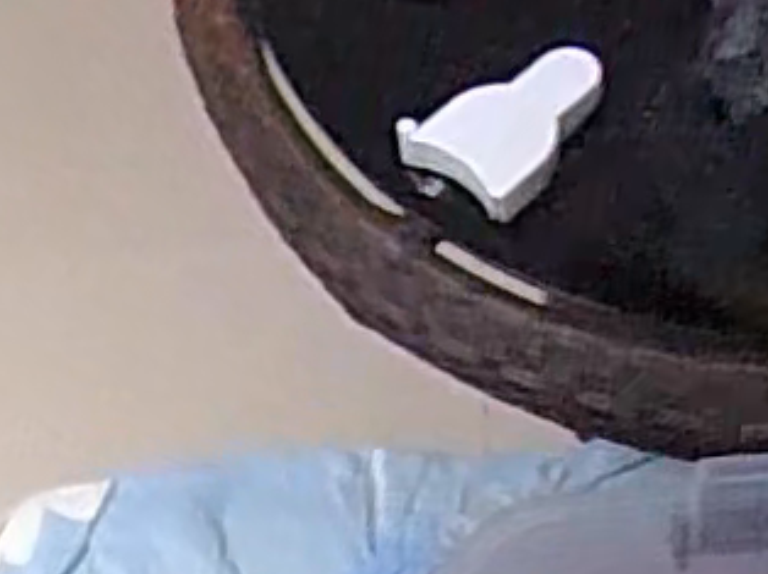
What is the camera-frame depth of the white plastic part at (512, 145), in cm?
65.1
